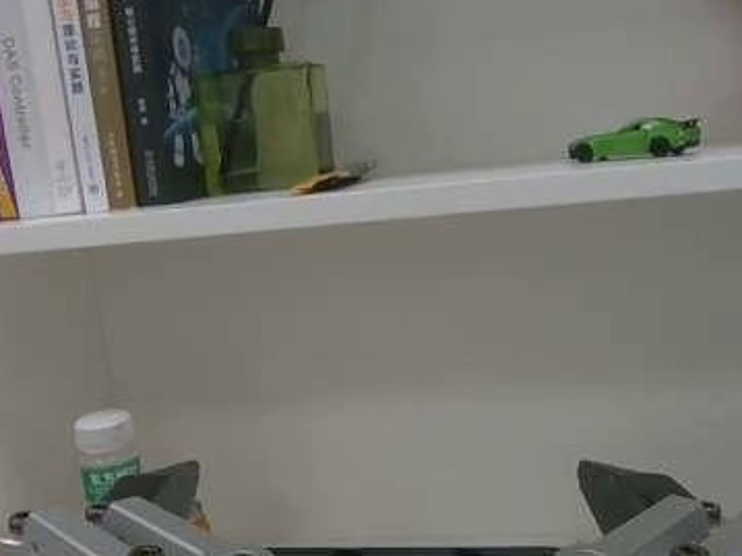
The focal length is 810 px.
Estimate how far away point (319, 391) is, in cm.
75.4
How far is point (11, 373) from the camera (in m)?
0.621
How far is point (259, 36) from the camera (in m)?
0.579
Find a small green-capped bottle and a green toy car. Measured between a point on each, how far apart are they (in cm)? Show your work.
Small green-capped bottle: at (108, 449), depth: about 55.4 cm
Green toy car: at (635, 141), depth: about 50.5 cm
Difference in the image plane: about 39.8 cm
Depth difference = 55.4 - 50.5 = 4.9 cm
Straight-line distance = sqrt(difference in the image plane^2 + depth difference^2) = sqrt(39.8^2 + 4.9^2) = 40.1 cm
